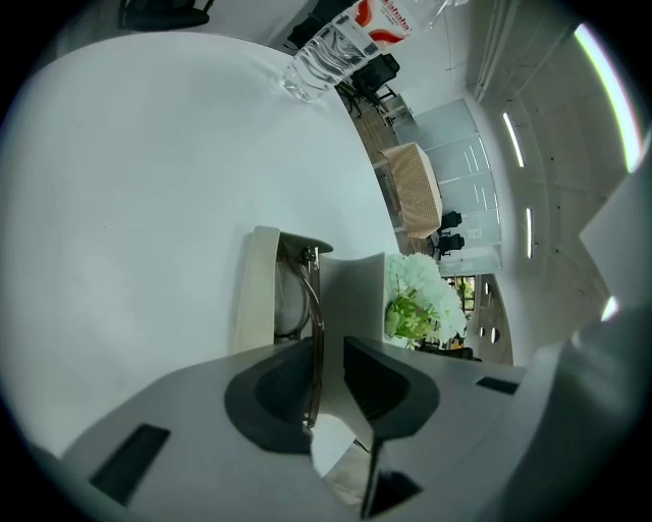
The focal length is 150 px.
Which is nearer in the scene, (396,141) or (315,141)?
(315,141)

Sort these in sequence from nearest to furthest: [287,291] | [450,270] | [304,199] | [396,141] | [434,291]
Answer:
[287,291], [304,199], [434,291], [396,141], [450,270]

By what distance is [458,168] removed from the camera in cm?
279.3

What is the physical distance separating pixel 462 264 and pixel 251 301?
540.7cm

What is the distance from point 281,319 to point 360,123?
287.5 cm

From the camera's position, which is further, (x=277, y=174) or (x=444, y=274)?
(x=444, y=274)

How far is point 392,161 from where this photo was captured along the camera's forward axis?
1.193m

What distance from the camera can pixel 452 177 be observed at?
299.6 cm

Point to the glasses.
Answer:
(291, 301)

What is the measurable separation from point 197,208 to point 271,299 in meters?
0.074

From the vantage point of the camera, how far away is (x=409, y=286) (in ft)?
0.638

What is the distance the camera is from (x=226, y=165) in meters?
0.089

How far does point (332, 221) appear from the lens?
0.164m

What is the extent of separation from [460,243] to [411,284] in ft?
15.802

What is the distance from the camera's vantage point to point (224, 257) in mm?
88

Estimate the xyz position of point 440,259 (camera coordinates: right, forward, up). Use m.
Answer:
(3.479, 4.128, 0.075)

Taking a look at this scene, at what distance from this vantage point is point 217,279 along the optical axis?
83 millimetres

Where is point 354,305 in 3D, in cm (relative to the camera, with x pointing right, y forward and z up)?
(2.3, 13.1, -3.8)
